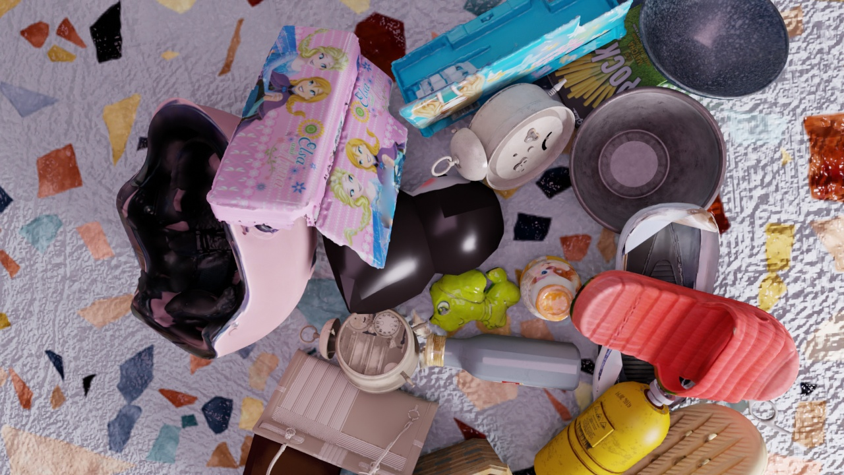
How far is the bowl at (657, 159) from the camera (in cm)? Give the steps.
Edges: (569, 162), (726, 161)
Real size across the view ~ 15.9 cm
Apparent size = sqrt((726 - 569)**2 + (162 - 161)**2) = 157 px
Focal length ~ 610 px
Depth = focal length * real size / apparent size = 610 * 15.9 / 157 = 61.8 cm
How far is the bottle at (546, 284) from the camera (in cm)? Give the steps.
Edges: (550, 255), (550, 321)
Real size across the view ~ 6.7 cm
Apparent size = 321 - 255 = 66 px
Depth = focal length * real size / apparent size = 610 * 6.7 / 66 = 61.9 cm
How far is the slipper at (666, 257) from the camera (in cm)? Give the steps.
Edges: (638, 211), (602, 393)
Real size across the view ~ 19.0 cm
Apparent size = sqrt((638 - 602)**2 + (393 - 211)**2) = 186 px
Depth = focal length * real size / apparent size = 610 * 19.0 / 186 = 62.3 cm
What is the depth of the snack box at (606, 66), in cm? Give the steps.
Edges: (641, 0), (580, 119)
Real size across the view ~ 13.8 cm
Apparent size = sqrt((641 - 580)**2 + (119 - 0)**2) = 134 px
Depth = focal length * real size / apparent size = 610 * 13.8 / 134 = 62.8 cm
